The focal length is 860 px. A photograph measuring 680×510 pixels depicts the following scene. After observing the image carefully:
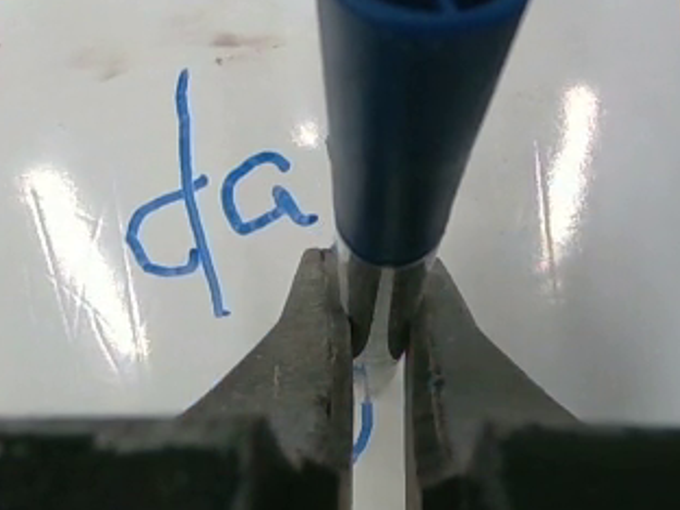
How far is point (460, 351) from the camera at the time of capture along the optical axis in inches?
3.93

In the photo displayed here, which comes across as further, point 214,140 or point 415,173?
point 214,140

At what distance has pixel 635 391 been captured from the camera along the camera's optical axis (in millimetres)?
204

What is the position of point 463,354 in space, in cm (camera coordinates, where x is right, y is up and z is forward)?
(1.4, -1.1, 10.0)

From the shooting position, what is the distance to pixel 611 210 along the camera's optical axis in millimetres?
197

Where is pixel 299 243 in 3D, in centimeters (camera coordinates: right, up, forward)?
(-0.9, 0.3, 20.4)

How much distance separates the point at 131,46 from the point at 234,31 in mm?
24

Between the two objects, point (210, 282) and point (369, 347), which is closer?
point (369, 347)

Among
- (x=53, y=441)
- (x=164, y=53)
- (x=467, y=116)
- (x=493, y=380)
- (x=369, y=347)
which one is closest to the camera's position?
(x=53, y=441)

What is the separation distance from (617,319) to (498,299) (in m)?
0.029

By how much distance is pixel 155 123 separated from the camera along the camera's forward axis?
19.9 cm

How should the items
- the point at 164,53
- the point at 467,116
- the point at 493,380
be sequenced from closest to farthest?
the point at 467,116 → the point at 493,380 → the point at 164,53

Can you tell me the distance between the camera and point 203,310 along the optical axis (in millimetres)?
207

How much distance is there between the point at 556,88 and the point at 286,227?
2.79 inches

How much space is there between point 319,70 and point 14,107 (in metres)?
0.071

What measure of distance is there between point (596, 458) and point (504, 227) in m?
0.169

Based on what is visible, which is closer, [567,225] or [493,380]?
[493,380]

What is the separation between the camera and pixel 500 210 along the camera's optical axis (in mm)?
199

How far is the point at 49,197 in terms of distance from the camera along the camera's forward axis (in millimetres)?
204

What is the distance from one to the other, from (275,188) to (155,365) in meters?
0.051

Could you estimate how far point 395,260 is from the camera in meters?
0.090

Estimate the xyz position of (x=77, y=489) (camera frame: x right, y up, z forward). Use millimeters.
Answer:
(-10, -9, 34)

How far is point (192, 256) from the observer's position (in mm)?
205
